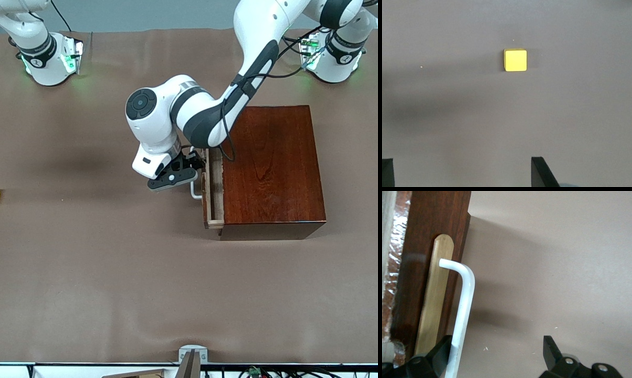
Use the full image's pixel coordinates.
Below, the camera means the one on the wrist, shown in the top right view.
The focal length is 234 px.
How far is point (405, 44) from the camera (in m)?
0.598
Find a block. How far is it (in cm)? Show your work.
Position in the image: (515, 59)
Edges: (503, 60), (527, 60)
Size in pixels = 527 - 503 = 24 px
Physical size: about 5.6 cm
Depth = focal length * physical size / size in pixels = 234 * 5.6 / 24 = 54.6 cm
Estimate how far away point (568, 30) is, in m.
0.575
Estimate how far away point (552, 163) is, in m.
0.658
